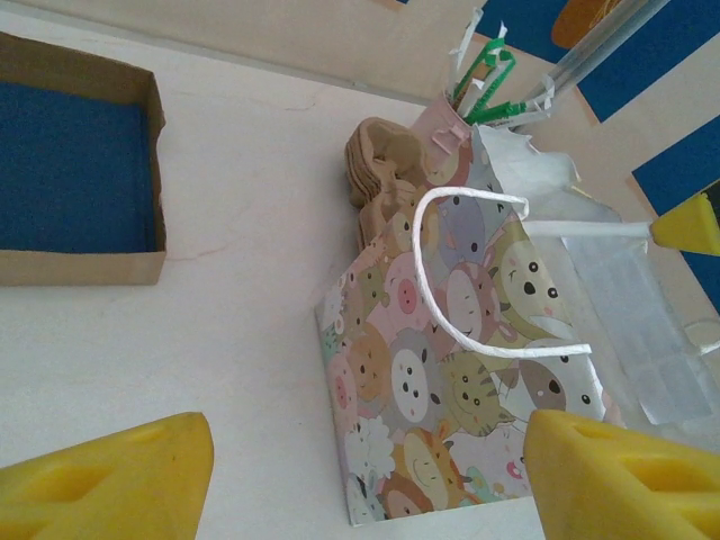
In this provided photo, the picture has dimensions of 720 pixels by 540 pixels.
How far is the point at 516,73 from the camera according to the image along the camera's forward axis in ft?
2.737

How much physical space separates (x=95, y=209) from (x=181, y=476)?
0.384 meters

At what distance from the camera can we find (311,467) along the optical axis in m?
0.386

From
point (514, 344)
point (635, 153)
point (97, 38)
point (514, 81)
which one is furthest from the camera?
point (514, 81)

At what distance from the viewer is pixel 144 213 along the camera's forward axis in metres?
0.415

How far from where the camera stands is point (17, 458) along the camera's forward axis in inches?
11.54

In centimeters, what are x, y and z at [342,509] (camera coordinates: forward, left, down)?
(38.2, 1.6, 20.8)

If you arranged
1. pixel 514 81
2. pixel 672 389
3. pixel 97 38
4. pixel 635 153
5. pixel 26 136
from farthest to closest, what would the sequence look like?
pixel 514 81, pixel 635 153, pixel 97 38, pixel 26 136, pixel 672 389

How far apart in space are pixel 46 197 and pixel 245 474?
28.9 centimetres

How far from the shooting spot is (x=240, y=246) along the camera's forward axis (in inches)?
18.00

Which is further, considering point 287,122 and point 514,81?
point 514,81

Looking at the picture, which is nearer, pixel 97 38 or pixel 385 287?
pixel 385 287

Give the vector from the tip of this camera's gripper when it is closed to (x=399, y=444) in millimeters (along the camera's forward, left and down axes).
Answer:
(225, -27, 92)

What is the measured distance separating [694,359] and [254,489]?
0.327 m

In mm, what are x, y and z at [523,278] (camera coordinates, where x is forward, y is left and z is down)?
(233, -86, 5)

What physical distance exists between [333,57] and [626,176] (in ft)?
1.810

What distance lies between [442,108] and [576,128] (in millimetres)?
411

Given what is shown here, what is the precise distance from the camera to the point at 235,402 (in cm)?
38.1

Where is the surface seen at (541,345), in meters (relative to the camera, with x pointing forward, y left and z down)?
(0.222, -0.091, 0.039)

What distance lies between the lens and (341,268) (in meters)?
0.510

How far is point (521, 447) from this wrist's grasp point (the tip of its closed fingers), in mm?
176

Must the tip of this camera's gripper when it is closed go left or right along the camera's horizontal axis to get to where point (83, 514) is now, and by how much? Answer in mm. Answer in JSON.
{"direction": "left", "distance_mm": 37}

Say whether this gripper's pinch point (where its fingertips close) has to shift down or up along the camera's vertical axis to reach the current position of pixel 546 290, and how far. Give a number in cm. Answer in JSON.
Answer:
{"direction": "up", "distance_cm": 2.4}

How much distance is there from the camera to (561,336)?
0.700 ft

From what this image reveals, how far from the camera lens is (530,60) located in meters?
0.810

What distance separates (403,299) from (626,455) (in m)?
0.256

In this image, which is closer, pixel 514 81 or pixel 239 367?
pixel 239 367
